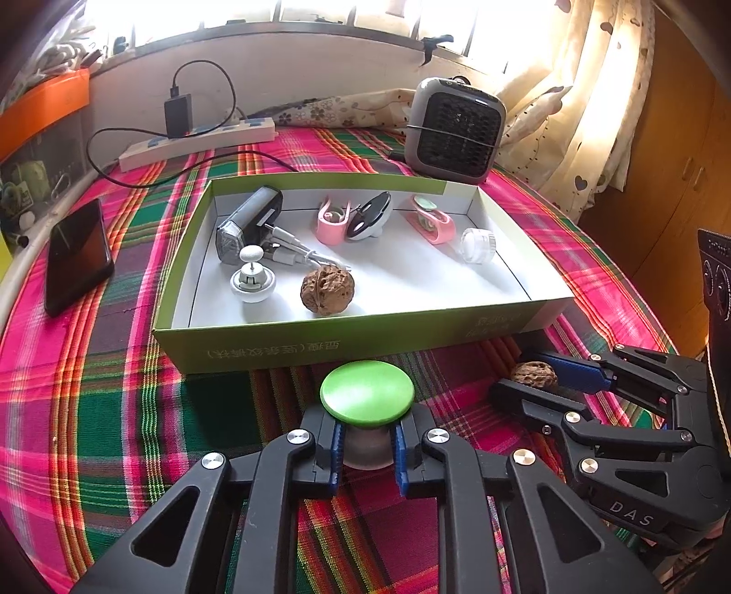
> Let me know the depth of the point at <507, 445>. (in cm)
The camera is 12.0 centimetres from the point at <507, 445>.
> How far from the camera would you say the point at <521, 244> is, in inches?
Maybe 7.8 inches.
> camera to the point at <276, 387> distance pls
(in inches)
Depth: 4.9 inches.
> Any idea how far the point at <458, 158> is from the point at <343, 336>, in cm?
Around 29.2 centimetres.
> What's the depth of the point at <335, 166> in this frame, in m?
It's about 0.298 metres away.
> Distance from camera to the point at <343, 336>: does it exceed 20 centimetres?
No.
